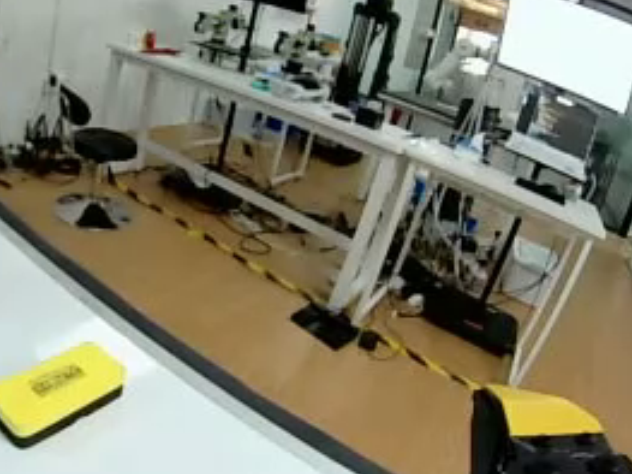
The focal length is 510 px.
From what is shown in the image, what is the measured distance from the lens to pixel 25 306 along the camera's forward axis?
0.427 metres

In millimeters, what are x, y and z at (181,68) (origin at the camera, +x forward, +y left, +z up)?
(2176, 603, 773)

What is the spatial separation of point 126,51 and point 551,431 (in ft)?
8.460

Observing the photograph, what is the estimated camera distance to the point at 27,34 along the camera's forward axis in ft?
7.523

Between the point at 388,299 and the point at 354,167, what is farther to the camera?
the point at 354,167

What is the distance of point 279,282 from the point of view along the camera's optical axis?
7.204ft

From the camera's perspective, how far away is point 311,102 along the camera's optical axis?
2.057 m

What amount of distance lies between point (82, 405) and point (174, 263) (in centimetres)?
179.3

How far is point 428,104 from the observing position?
3.281 meters

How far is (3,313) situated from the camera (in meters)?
0.404

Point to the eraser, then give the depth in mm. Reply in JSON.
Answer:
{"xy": [58, 393], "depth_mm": 324}

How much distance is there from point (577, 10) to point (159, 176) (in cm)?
238.6

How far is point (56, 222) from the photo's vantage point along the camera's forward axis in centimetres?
203.7

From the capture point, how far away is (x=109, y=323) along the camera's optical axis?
454mm

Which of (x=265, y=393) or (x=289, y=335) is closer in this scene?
(x=265, y=393)

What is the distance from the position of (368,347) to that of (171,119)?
252.5 cm

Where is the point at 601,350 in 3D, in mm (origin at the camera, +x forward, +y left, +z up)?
(2437, -1610, -646)

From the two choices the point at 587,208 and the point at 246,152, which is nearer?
the point at 587,208
